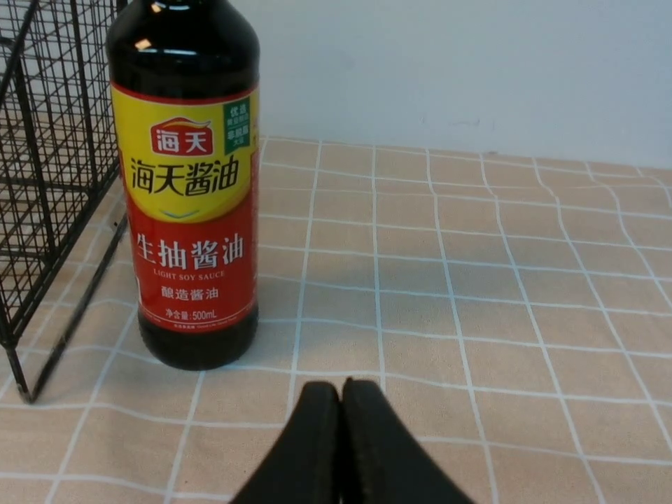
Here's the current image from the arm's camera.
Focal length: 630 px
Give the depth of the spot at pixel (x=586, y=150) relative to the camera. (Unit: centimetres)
The depth is 59.5 centimetres.

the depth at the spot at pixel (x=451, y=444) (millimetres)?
Somewhere near 333 millimetres.

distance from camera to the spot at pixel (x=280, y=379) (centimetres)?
Close to 35.6 centimetres.

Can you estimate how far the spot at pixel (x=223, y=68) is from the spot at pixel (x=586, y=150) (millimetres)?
About 436 millimetres apart.

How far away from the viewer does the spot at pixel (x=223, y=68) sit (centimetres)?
Looks like 25.6 centimetres.

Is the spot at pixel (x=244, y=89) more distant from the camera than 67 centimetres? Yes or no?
No.

